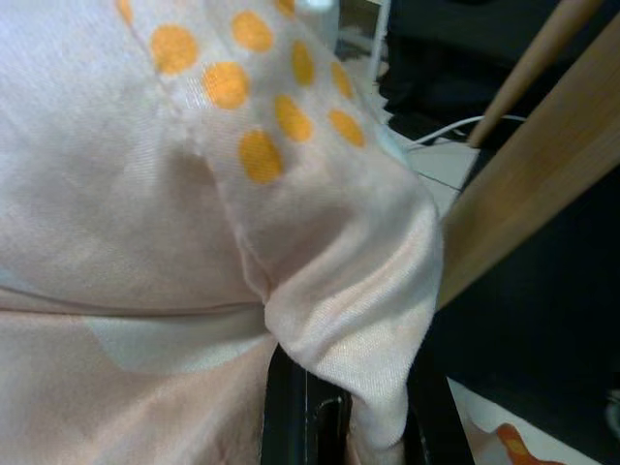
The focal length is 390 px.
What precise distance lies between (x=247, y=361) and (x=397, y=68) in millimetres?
879

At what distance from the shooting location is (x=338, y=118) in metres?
0.065

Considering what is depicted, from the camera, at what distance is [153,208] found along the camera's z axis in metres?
0.062

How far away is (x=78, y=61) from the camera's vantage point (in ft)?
0.181

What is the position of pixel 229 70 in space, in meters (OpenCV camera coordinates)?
(-0.012, -0.023, 0.058)

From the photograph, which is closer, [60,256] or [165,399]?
[60,256]

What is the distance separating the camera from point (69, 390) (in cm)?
8.0

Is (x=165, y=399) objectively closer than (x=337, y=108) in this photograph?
No

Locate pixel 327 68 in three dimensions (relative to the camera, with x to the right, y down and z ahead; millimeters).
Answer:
(3, -28, 68)

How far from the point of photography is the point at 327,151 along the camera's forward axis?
0.200 feet

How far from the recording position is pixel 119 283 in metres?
0.070

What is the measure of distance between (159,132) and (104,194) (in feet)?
0.043

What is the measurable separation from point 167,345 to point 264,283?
1.49 inches

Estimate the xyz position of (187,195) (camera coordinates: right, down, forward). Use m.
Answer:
(-0.019, -0.005, 0.062)

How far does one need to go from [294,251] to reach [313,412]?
0.086ft

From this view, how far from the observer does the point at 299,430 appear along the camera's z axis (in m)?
0.064

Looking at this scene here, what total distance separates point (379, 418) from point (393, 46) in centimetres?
90.9

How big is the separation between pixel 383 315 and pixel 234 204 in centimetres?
2.9

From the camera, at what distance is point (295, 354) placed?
65 millimetres

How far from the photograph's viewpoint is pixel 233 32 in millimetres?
59

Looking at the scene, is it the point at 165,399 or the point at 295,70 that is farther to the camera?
the point at 165,399
